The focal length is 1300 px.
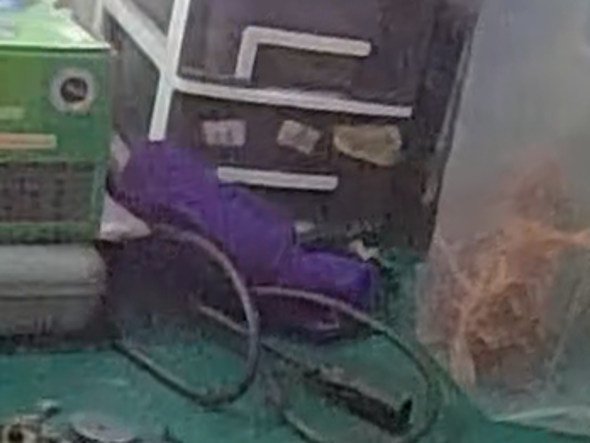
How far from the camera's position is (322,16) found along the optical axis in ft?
2.70

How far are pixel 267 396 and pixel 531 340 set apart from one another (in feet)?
0.55

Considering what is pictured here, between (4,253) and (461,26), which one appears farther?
(461,26)

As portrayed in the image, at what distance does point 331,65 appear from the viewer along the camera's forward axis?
0.85 meters

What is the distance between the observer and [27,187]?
65.7 centimetres

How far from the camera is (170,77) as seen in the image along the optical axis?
822mm

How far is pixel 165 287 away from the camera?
71.0 cm

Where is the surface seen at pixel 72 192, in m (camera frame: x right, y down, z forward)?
(-0.113, -0.014, 0.667)

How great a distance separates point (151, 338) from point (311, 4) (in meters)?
0.25

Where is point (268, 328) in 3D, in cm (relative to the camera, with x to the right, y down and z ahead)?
(-1.5, 6.0, 72.9)

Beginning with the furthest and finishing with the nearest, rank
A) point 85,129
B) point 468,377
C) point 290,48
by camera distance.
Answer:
1. point 290,48
2. point 468,377
3. point 85,129

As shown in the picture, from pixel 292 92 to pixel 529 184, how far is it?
0.544 ft

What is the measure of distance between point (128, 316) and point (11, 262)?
77 millimetres

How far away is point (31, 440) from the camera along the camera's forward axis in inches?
22.69

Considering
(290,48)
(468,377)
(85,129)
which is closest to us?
(85,129)

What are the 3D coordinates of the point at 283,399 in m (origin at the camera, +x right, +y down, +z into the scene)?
(-0.006, 0.090, 0.662)

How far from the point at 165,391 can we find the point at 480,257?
0.21m

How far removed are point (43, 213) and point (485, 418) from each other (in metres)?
0.26

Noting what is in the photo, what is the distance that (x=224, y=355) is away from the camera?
0.67m

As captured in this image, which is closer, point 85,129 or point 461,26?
point 85,129

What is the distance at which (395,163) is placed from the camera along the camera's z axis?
2.909 ft

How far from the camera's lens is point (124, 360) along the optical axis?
0.67 metres
